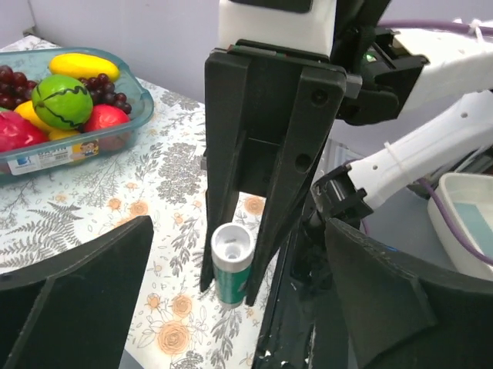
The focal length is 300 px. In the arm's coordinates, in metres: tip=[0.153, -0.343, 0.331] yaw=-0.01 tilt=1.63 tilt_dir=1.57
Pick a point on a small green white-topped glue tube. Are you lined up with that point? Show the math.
Small green white-topped glue tube: at (232, 241)
Going straight down, the gripper lands at: (176, 366)
Offset right in the image ≈ -0.003 m
Offset up in the image ≈ -0.012 m (measured in the arm's xy plane; from this camera angle, the point appears above the landing spot)
Image right, in the arm's axes = (cos(yaw), sin(yaw)) = (cos(-0.01), sin(-0.01)) = (1.000, -0.010)
Image up, in the arm's axes = (-sin(yaw), cos(yaw)) = (0.010, 1.000)
Move = offset right × image right + offset up × image up = -0.003 × (1.000, -0.010) + (-0.012) × (0.010, 1.000) = (-0.003, -0.012) m
Target = tip + move = (0.153, -0.343) + (-0.003, -0.012) = (0.150, -0.355) m
Length of the move = √((-0.003)² + (-0.012)²) = 0.012 m
Lined up (within 0.02 m)? 0.012 < 0.02, so yes
